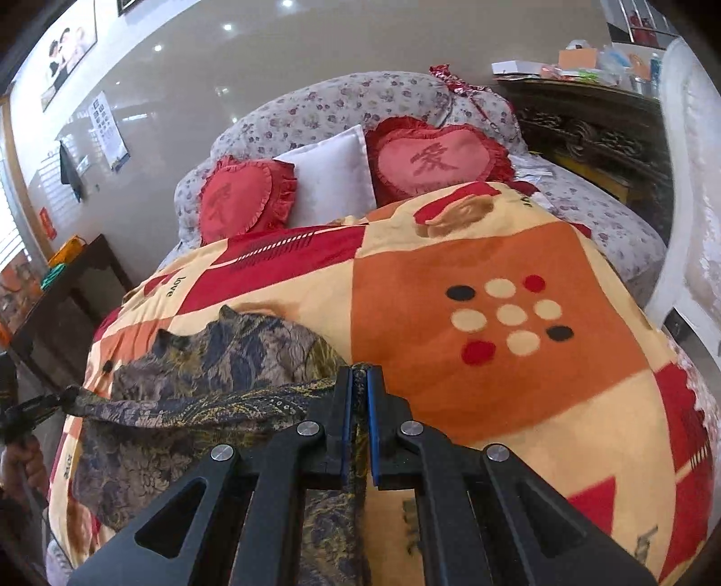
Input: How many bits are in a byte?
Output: eight bits
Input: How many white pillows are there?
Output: one
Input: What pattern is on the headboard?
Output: floral
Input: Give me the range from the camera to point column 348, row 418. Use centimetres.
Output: 8.2
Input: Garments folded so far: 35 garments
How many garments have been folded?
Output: 35 garments
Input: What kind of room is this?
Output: a bedroom
